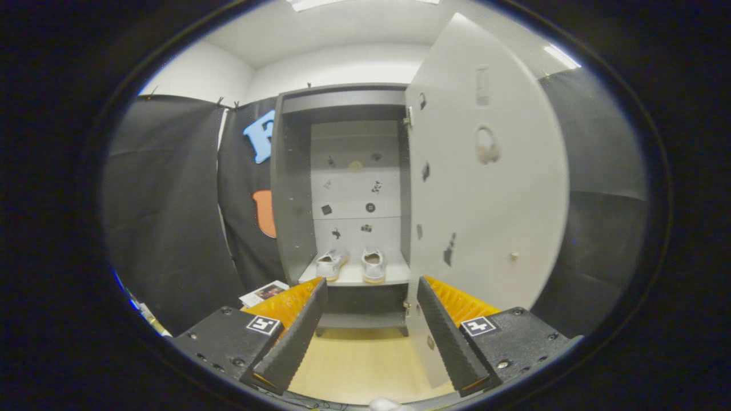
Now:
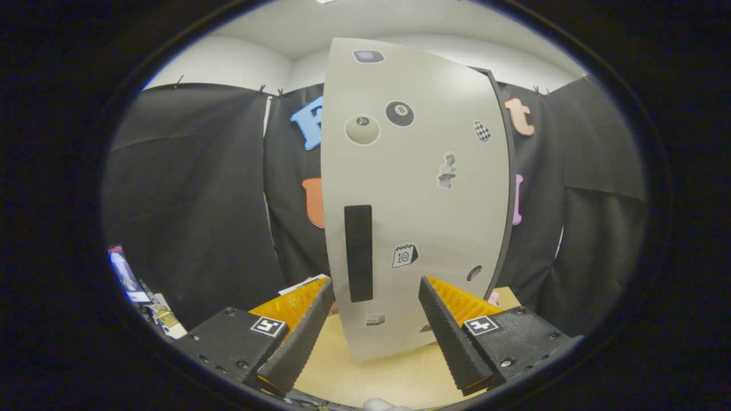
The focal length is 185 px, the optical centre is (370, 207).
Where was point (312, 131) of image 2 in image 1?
[262, 145]
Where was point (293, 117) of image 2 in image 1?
[246, 131]
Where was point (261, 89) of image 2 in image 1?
[219, 101]
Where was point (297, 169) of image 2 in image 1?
[248, 182]
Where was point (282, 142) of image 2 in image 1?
[235, 155]
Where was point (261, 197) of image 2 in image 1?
[217, 209]
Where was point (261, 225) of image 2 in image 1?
[218, 236]
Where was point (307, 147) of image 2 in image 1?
[257, 161]
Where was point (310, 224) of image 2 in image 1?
[262, 234]
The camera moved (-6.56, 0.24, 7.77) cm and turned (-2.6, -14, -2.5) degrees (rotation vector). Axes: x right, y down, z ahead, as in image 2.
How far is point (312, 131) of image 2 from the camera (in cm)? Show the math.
Same point in image 1: (262, 145)
Lens distortion: too large to triangulate
Estimated depth ≈ 93.5 cm
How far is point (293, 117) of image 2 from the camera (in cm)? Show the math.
Same point in image 1: (246, 131)
Lens distortion: too large to triangulate
Estimated depth ≈ 94.3 cm
